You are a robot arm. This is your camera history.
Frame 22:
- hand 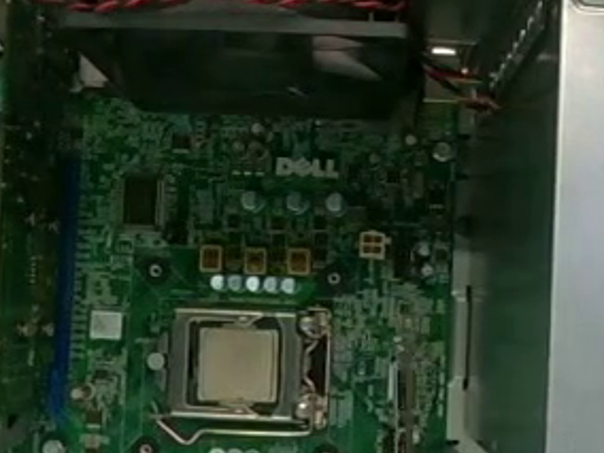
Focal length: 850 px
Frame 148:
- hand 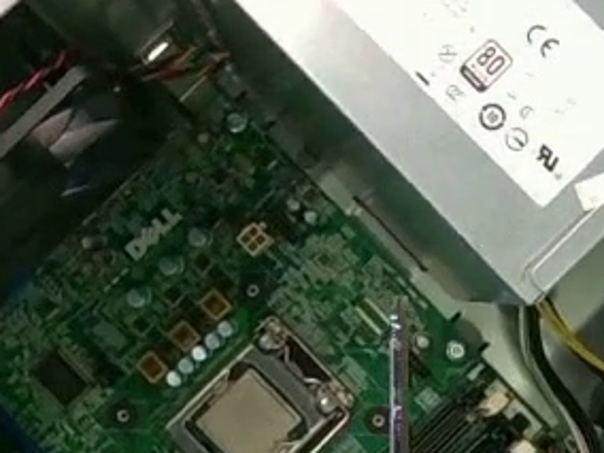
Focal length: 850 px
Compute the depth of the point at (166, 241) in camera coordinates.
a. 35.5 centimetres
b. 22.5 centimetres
a

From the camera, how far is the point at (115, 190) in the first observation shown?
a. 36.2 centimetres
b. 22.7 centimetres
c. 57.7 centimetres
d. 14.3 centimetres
a

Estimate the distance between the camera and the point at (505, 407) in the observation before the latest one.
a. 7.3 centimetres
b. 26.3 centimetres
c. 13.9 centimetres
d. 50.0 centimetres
b

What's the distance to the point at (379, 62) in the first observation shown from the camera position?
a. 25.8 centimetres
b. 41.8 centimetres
a

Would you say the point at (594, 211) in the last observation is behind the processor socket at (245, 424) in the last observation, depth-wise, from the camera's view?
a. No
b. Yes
a

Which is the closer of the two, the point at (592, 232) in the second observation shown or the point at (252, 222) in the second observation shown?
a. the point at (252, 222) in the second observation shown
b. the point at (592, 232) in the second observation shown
b

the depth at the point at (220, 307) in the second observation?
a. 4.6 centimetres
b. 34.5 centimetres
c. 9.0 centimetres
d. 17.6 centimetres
b

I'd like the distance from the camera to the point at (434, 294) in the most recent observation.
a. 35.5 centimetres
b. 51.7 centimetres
a

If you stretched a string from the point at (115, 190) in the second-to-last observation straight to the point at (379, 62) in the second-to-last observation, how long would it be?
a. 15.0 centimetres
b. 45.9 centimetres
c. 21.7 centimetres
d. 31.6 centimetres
a

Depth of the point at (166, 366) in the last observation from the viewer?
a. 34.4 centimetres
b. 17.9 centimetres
a

